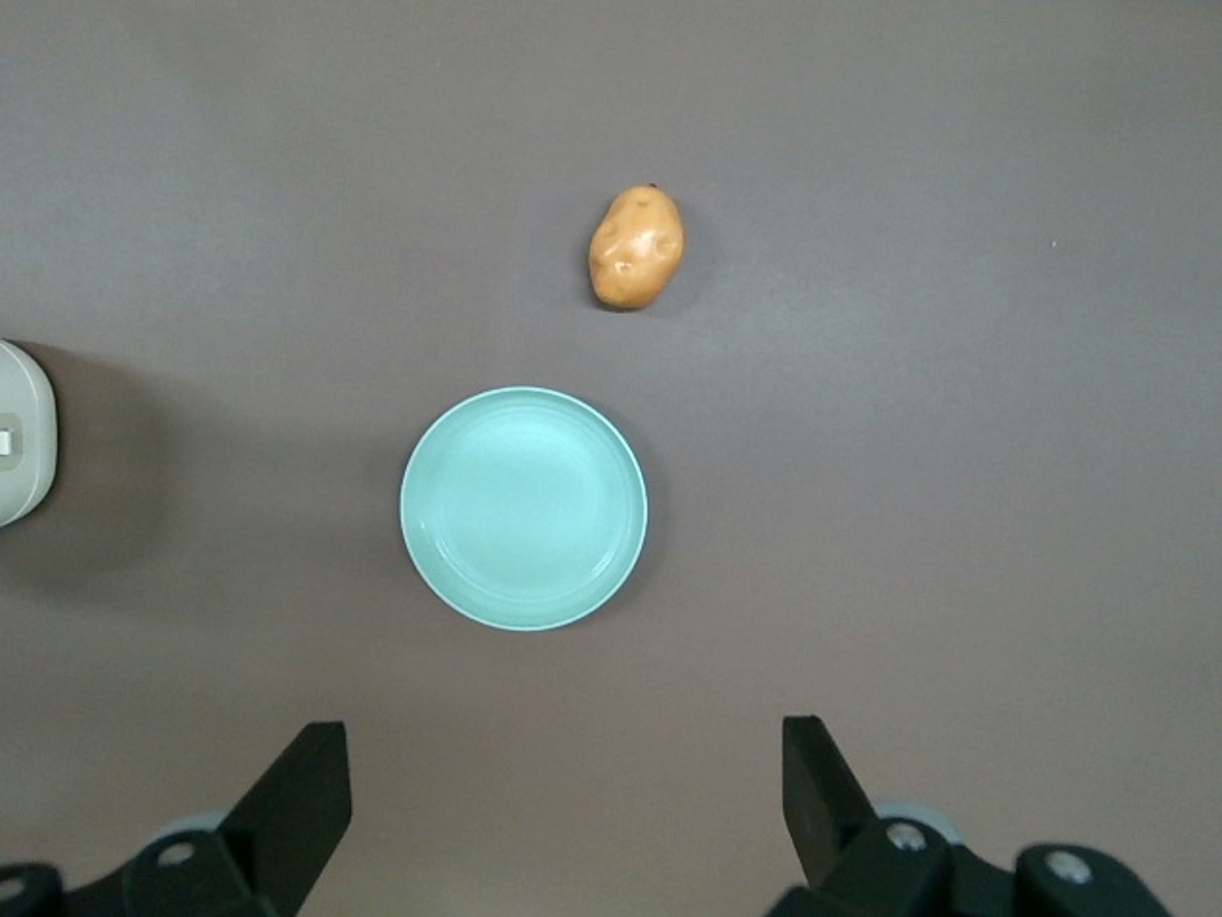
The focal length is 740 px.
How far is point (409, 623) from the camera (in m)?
0.624
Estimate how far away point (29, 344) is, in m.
0.598
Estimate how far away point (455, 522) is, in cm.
60.4
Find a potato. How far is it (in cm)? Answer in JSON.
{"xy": [638, 237], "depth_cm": 53.3}
